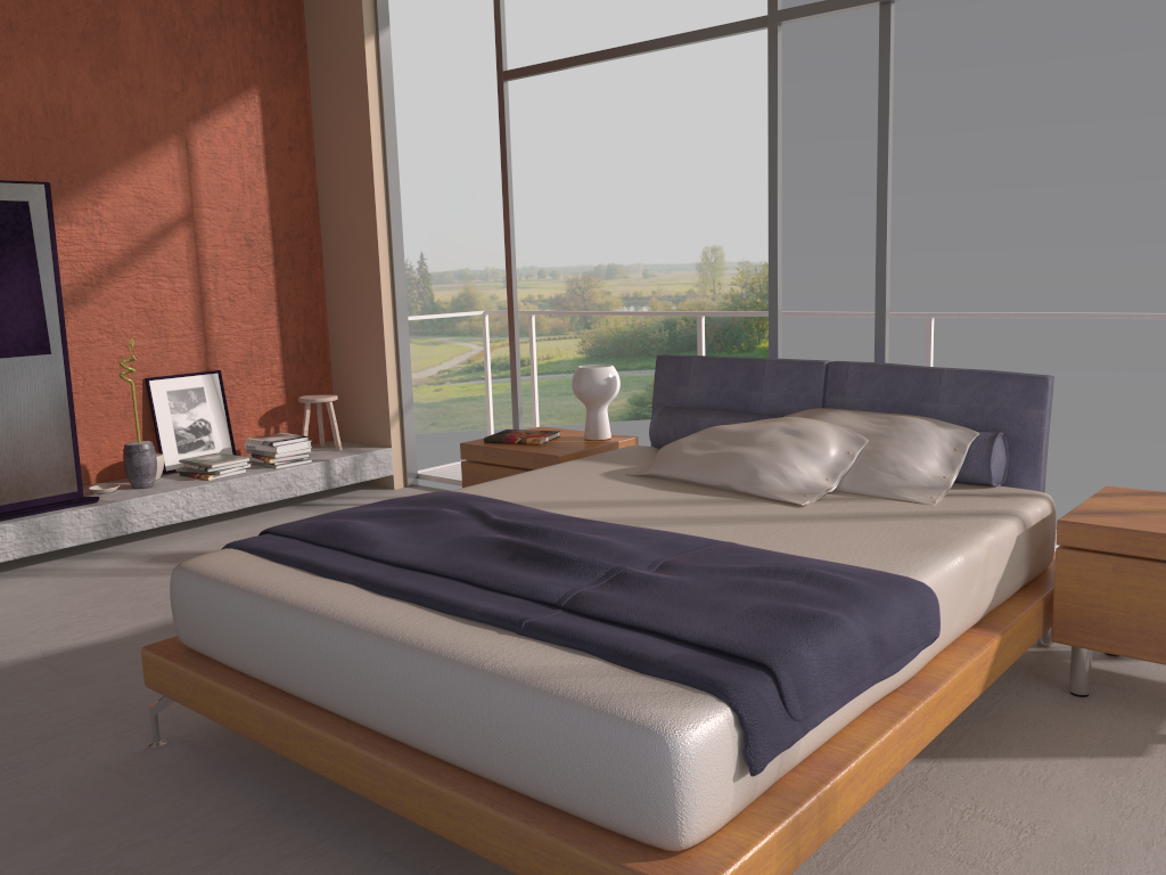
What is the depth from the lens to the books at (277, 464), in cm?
601.9
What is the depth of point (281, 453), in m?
5.994
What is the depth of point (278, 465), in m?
6.009
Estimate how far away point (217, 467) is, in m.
5.715
